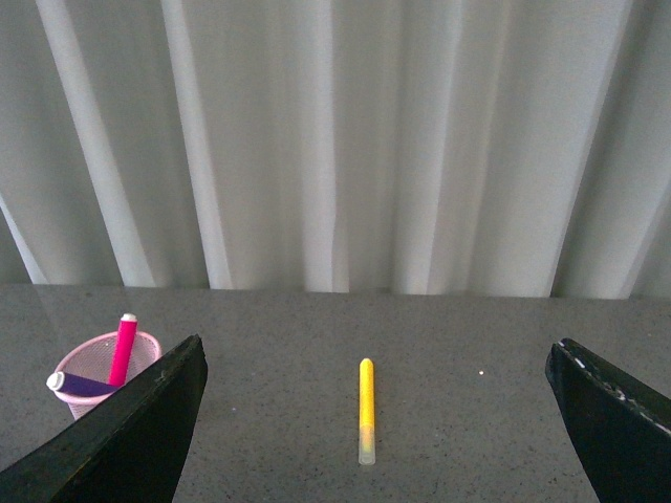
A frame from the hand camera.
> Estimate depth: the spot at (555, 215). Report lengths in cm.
Approximately 56.8 centimeters.
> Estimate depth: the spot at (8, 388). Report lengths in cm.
Approximately 48.4 centimeters.
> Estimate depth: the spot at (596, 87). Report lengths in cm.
Approximately 47.6 centimeters.
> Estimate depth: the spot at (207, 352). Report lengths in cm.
Approximately 53.1 centimeters.
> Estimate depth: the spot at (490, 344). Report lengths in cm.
Approximately 54.2 centimeters.
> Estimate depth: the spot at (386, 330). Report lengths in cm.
Approximately 56.8 centimeters.
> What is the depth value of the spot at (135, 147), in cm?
57.3 centimeters or so.
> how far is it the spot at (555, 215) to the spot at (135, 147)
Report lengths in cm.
Roughly 58.4 centimeters.
